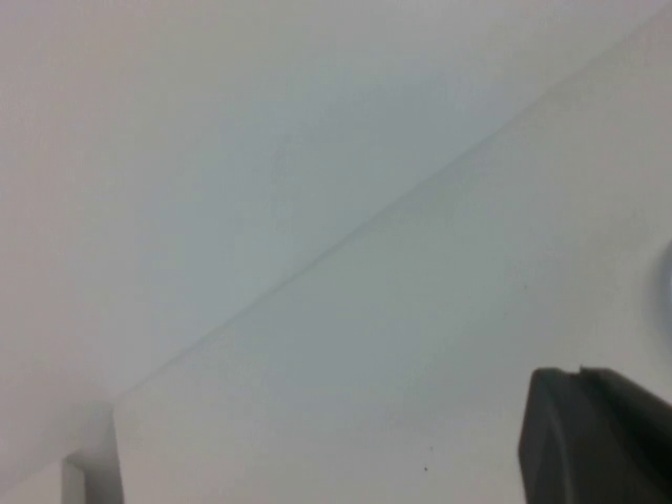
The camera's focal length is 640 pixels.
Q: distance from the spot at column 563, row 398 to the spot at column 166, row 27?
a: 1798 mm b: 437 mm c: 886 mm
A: b
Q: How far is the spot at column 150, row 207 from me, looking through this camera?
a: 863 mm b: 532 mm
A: b
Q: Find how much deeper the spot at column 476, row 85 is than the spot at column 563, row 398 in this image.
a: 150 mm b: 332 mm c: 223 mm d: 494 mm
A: d
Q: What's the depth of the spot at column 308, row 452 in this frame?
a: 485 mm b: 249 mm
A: a
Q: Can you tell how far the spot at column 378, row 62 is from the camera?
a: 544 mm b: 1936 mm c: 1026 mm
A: a
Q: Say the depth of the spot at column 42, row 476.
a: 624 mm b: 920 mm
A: a
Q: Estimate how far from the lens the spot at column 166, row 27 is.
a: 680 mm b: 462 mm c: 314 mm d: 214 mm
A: b
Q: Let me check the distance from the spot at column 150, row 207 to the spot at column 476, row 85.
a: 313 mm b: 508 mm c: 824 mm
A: a
